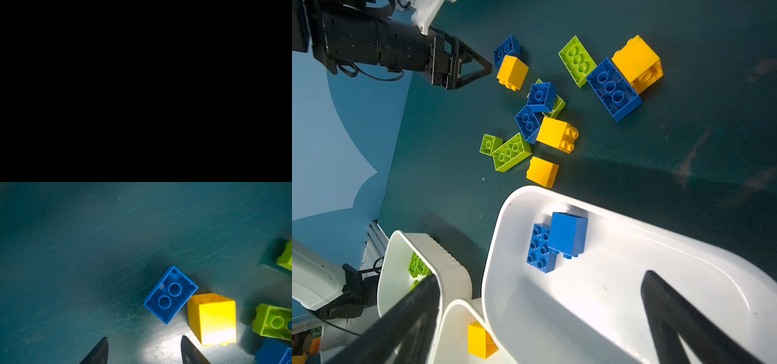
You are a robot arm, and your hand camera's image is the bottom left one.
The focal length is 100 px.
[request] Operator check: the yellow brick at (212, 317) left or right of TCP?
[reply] Right, as far as I can tell.
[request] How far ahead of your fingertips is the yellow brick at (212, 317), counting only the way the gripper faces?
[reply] The yellow brick at (212, 317) is 0.009m ahead.
